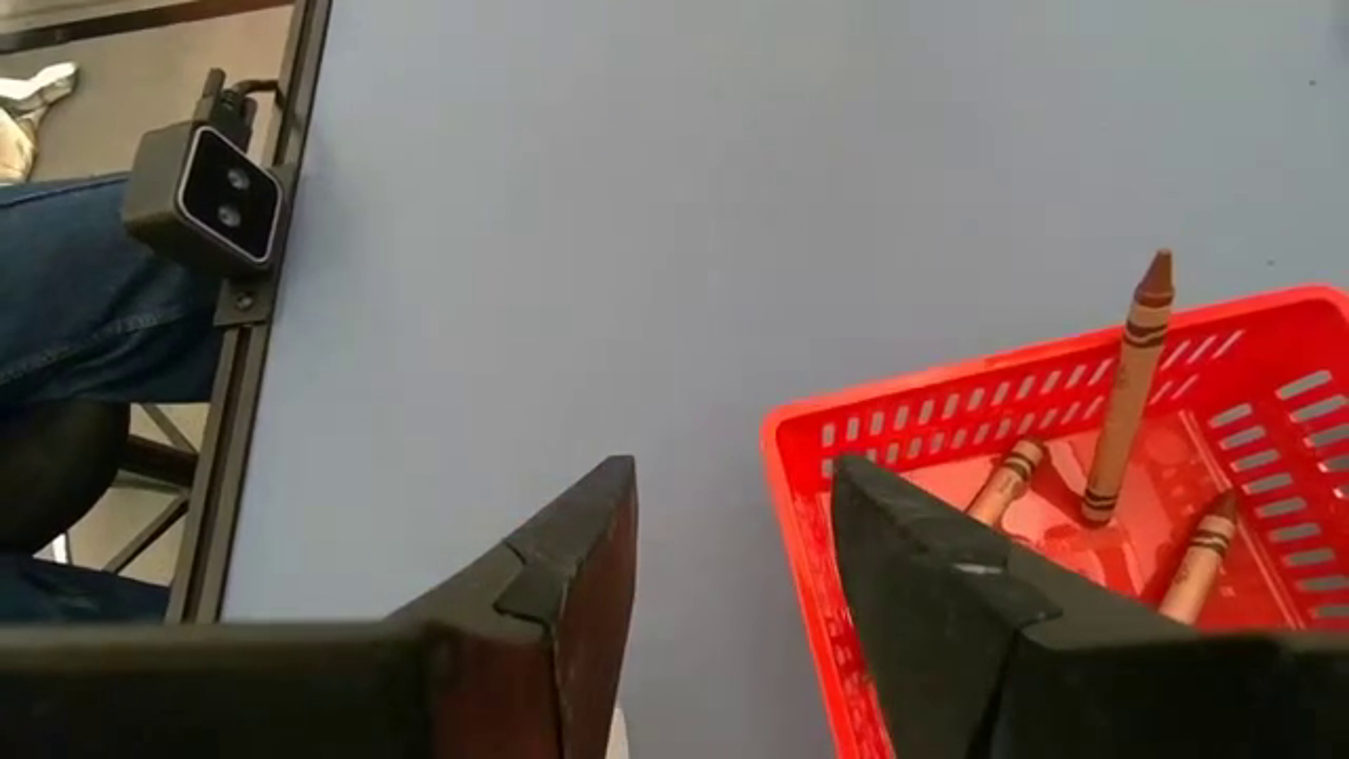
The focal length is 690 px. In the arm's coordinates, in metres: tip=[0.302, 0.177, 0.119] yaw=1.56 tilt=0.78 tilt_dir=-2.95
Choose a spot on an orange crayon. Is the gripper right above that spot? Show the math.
Orange crayon: pixel (1154, 294)
Spot straight below the gripper: (775, 579)
Error right in the image ~ 0.094 m
Error up in the image ~ 0.054 m
Image right, in the arm's axes = (cos(yaw), sin(yaw)) = (cos(1.56), sin(1.56)) = (0.011, 1.000)
Image up, in the arm's axes = (-sin(yaw), cos(yaw)) = (-1.000, 0.011)
Move = error right * image right + error up * image up = 0.094 * (0.011, 1.000) + 0.054 * (-1.000, 0.011) = (-0.053, 0.095) m
New position = tip + move = (0.302, 0.177) + (-0.053, 0.095) = (0.249, 0.272) m
Distance to move = sqrt((-0.053)**2 + 0.095**2) = 0.109 m
Lined up (within 0.02 m)? 0.109 >= 0.02, so no
